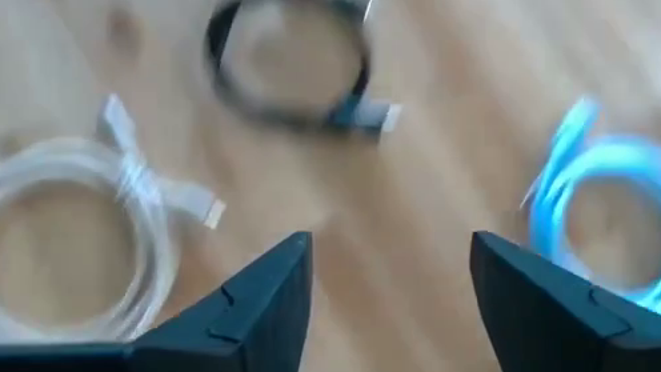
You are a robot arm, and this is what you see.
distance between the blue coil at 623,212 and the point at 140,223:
36.3 centimetres.
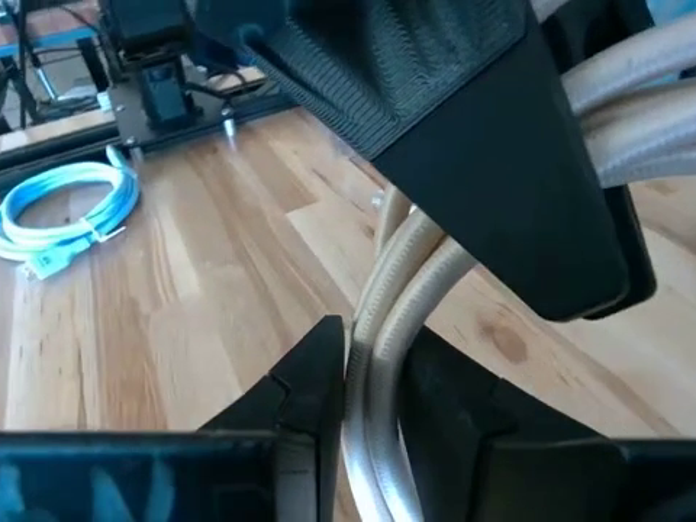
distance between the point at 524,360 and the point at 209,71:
56.8 centimetres.
